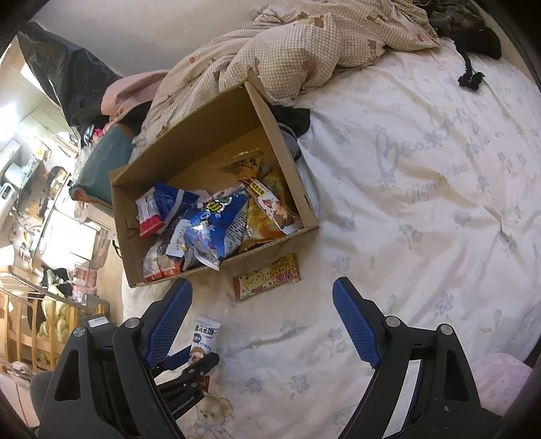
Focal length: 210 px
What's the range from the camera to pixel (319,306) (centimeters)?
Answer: 21.0 cm
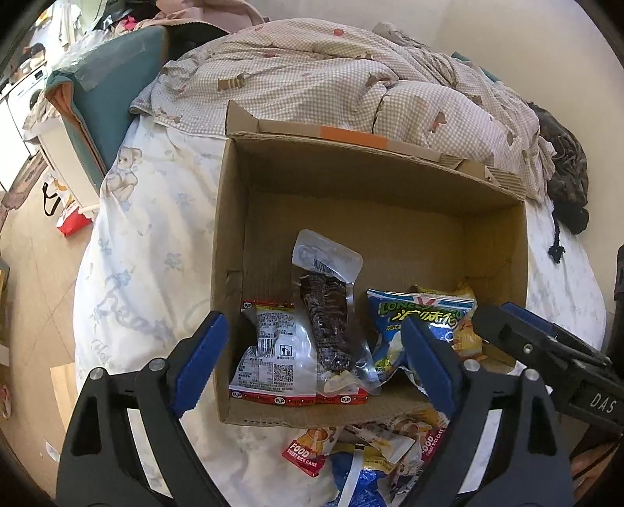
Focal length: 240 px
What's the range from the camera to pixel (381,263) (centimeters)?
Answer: 24.4 cm
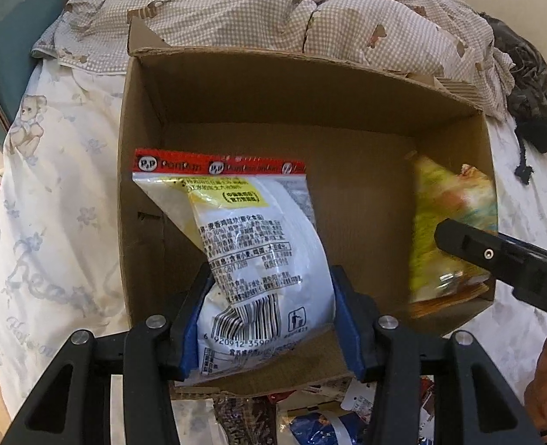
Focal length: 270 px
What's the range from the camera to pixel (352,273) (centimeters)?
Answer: 23.8 cm
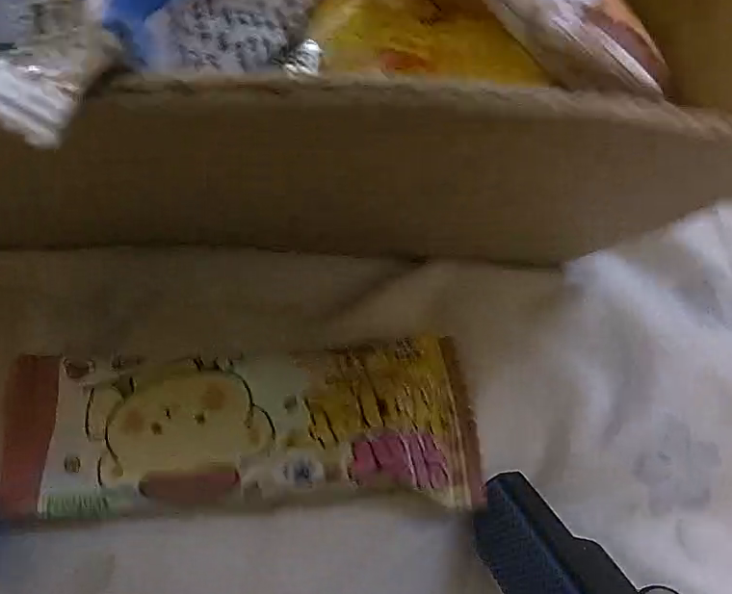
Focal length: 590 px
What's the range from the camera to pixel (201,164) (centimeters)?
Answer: 7.0 cm
